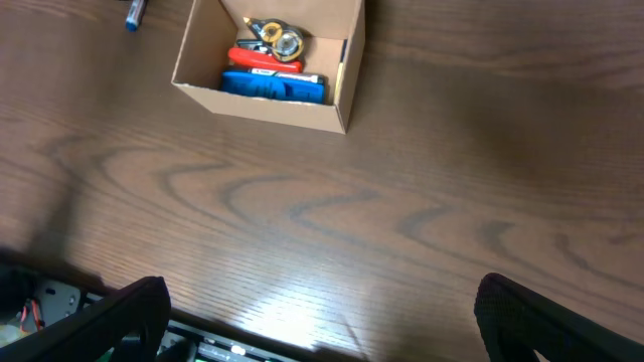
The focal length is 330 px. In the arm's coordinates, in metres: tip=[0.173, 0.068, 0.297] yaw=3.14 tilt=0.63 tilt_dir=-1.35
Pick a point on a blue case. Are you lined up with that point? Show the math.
Blue case: at (249, 84)
Going straight down, the gripper lands at: (361, 253)
Gap right in the image ≈ -0.139 m
Gap up in the image ≈ 0.215 m
Image right, in the arm's axes = (cos(yaw), sin(yaw)) = (cos(3.14), sin(3.14)) = (-1.000, 0.002)
Image up, in the arm's axes = (-sin(yaw), cos(yaw)) = (-0.002, -1.000)
Move = gap right · image right + gap up · image up = -0.139 · (-1.000, 0.002) + 0.215 · (-0.002, -1.000) = (0.139, -0.215) m
Goal = tip + move = (0.173, 0.068) + (0.139, -0.215) = (0.312, -0.147) m
Distance to move = √(0.139² + (-0.215)²) = 0.256 m
Lined up (within 0.02 m)? 0.256 ≥ 0.02, so no
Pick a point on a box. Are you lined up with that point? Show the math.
Box: at (329, 19)
Going straight down, the gripper lands at: (361, 253)
Gap right in the image ≈ -0.031 m
Gap up in the image ≈ 0.288 m
Image right, in the arm's axes = (cos(yaw), sin(yaw)) = (cos(3.14), sin(3.14)) = (-1.000, 0.002)
Image up, in the arm's axes = (-sin(yaw), cos(yaw)) = (-0.002, -1.000)
Move = gap right · image right + gap up · image up = -0.031 · (-1.000, 0.002) + 0.288 · (-0.002, -1.000) = (0.030, -0.288) m
Goal = tip + move = (0.173, 0.068) + (0.030, -0.288) = (0.203, -0.220) m
Distance to move = √(0.030² + (-0.288)²) = 0.290 m
Lined up (within 0.02 m)? 0.290 ≥ 0.02, so no
